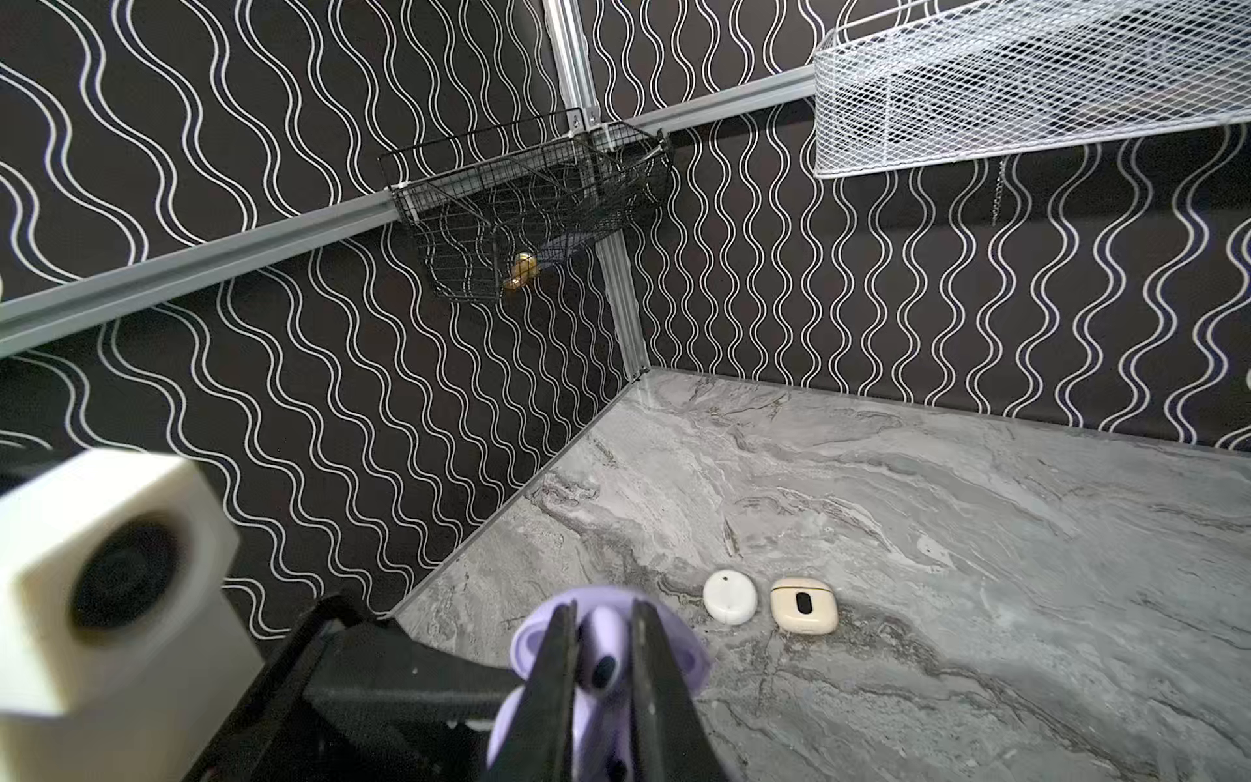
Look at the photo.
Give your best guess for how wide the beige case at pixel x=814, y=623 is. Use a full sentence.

Edge to edge, the beige case at pixel x=814, y=623 spans 0.053 m.

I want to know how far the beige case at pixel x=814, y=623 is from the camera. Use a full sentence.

The distance between the camera and the beige case at pixel x=814, y=623 comes out to 0.370 m.

